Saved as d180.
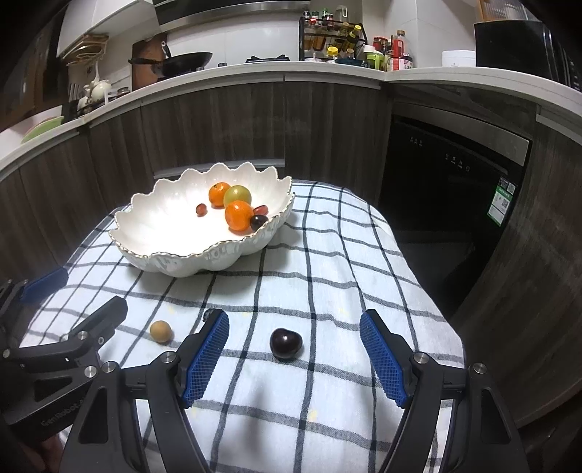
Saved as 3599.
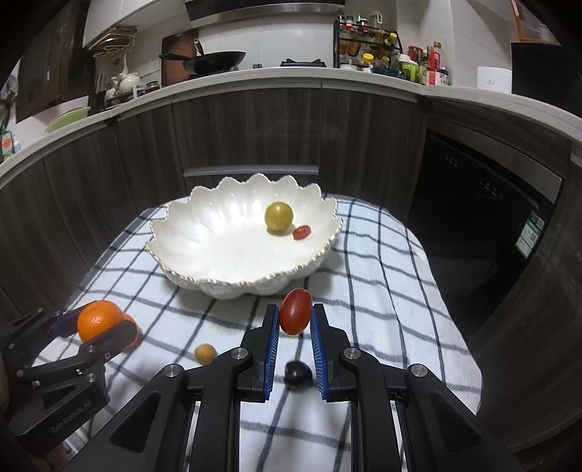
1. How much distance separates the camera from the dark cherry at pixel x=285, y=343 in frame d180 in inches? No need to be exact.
~7 in
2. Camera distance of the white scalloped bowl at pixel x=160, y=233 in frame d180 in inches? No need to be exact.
~13 in
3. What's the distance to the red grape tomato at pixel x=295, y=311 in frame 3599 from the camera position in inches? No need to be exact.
~5 in
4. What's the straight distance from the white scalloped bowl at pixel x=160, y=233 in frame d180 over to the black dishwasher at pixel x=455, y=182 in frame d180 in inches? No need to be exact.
~24 in
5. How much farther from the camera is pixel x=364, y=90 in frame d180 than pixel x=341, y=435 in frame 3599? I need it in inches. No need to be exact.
20 in
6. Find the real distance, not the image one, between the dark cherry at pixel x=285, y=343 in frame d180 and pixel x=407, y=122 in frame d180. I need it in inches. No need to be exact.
~29 in
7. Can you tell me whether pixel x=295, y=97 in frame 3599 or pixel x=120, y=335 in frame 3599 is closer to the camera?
Pixel x=120, y=335 in frame 3599
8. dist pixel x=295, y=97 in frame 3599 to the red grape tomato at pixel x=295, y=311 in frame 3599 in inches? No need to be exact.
~31 in
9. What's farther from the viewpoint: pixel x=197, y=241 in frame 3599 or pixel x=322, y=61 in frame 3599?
Pixel x=322, y=61 in frame 3599
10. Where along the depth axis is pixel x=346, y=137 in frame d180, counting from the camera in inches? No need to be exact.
~30 in
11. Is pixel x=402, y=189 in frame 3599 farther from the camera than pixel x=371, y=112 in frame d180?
Yes
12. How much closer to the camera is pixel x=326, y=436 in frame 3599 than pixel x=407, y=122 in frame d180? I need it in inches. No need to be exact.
17 in
